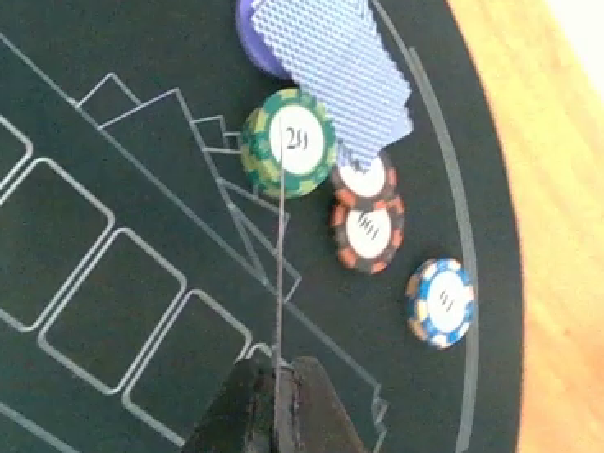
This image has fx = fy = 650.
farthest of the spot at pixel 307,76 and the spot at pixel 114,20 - The spot at pixel 307,76
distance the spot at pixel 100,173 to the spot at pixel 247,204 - 0.061 metres
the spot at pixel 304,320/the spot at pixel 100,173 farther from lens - The spot at pixel 304,320
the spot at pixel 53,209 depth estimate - 0.201 metres
